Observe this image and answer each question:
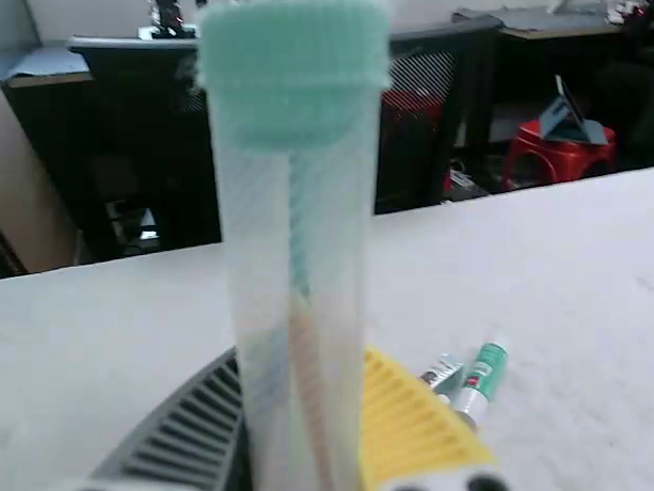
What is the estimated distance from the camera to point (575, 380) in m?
0.355

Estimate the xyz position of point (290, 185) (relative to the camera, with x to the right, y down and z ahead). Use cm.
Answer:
(-0.8, -1.3, 10.3)

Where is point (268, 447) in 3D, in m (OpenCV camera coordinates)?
(-0.015, 0.053, 0.128)

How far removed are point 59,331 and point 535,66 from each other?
1.881 m

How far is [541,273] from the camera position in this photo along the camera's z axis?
0.465m

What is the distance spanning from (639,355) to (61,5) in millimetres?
1973

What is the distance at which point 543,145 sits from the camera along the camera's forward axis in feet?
4.555

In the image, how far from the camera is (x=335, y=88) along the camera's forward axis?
0.094 metres

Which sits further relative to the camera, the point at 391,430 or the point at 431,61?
the point at 431,61

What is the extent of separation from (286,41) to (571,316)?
15.76 inches

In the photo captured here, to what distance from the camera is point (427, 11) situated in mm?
1993

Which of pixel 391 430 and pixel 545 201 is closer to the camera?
pixel 391 430

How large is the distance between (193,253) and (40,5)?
1638 millimetres

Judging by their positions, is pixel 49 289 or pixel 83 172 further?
pixel 83 172

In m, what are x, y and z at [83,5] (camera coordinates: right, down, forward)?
(-0.859, -0.846, 1.693)

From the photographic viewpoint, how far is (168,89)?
529mm

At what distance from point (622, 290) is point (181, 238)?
55.1 cm

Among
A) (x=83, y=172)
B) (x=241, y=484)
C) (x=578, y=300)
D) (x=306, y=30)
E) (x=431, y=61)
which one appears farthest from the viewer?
(x=83, y=172)

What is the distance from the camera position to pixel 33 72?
134.1cm

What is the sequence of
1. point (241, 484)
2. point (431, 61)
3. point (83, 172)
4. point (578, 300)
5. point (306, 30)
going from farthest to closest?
point (83, 172) → point (431, 61) → point (578, 300) → point (241, 484) → point (306, 30)

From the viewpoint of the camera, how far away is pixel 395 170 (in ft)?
2.388

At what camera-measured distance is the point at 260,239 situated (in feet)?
0.361

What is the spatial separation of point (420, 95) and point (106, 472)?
613 mm
